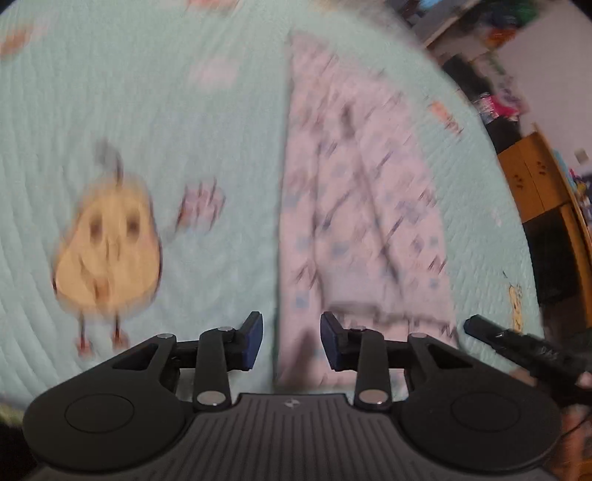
<question>What's the z-distance of the point at (277, 20) from the camera, in millimeters?</question>
<answer>About 344 mm</answer>
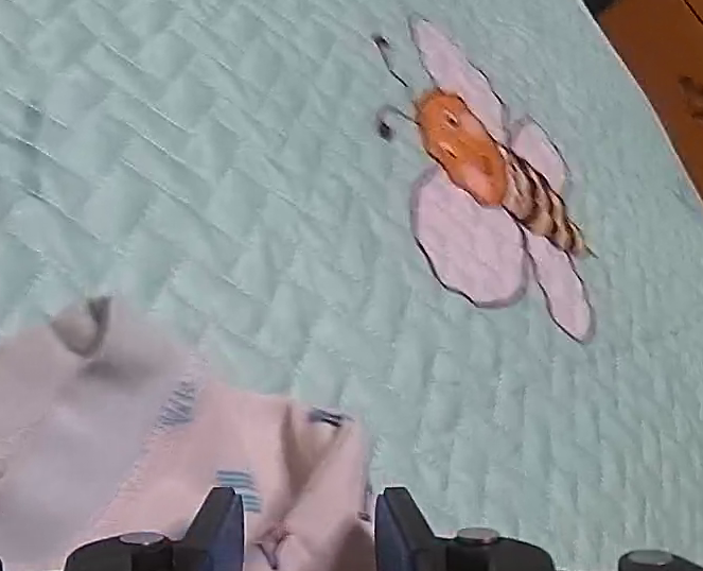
<question>What's the z-distance of the point at (5, 489) from the camera, in millimeters?</question>
<answer>About 144 mm</answer>
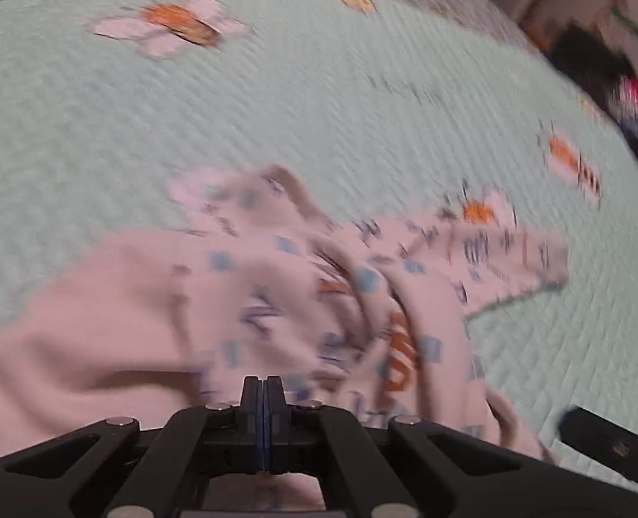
<question>What's the z-distance of the point at (152, 274) from the camera, in millimeters?</question>
<answer>About 185 mm</answer>
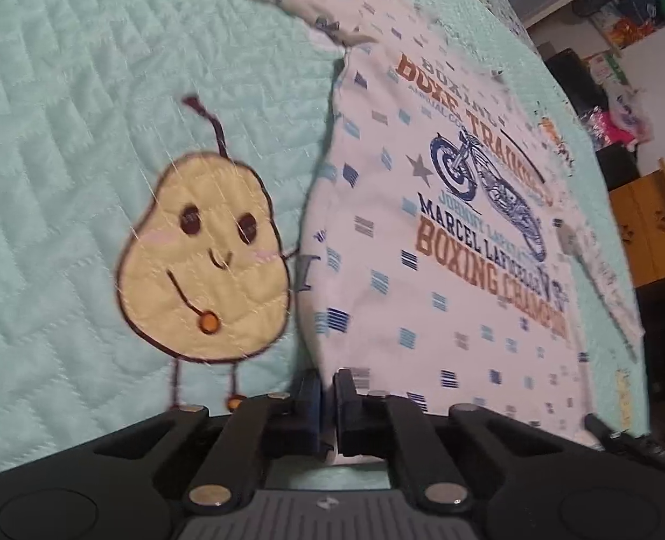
<question>What's the z-distance of the point at (458, 395) from the camera, in millimeters?</question>
<answer>About 211 mm</answer>
